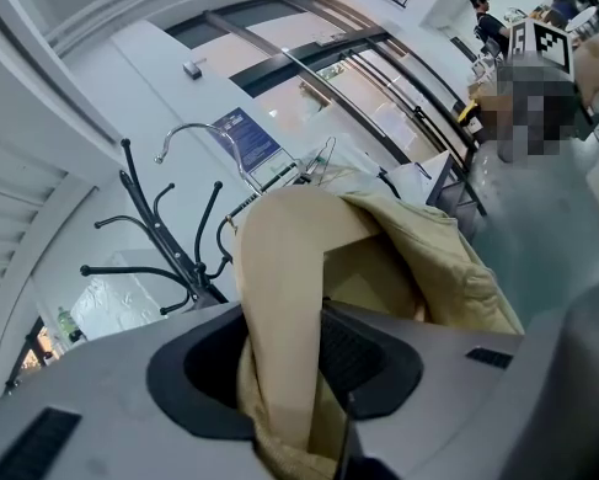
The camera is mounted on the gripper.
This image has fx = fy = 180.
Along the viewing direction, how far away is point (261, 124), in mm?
1103

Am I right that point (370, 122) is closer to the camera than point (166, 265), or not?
no

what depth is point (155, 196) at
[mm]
936

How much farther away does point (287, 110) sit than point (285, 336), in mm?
1481

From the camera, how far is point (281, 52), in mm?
1510

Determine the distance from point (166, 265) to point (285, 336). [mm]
936

